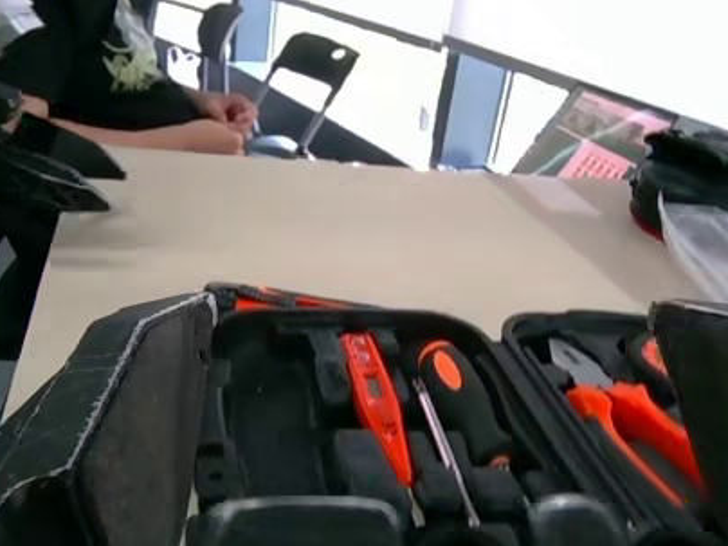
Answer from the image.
From this vantage point, how far off is point <687, 199>?
[A] 3.919 meters
[B] 2.114 meters
[C] 1.140 meters
[D] 0.615 meters
D
If you stretched a string from point <256, 359> straight to point <512, 350>, how long would it be?
[A] 0.244 meters
[B] 0.062 meters
[C] 0.483 meters
[D] 0.123 meters
D
Does point <242, 316> or point <110, 269> sit farther from the camera?
[A] point <242, 316>
[B] point <110, 269>
B
How far are point <242, 316> and point <110, 245> from each other?
[A] 0.304 meters
[B] 0.082 meters
[C] 0.158 meters
[D] 0.043 meters
C
How far into the scene is point <512, 350>, counting from the camera?
[A] 0.345 meters
[B] 0.627 meters
A
Let me know the depth of point <256, 359>.
[A] 0.337 meters
[B] 0.088 meters
[C] 0.172 meters
A
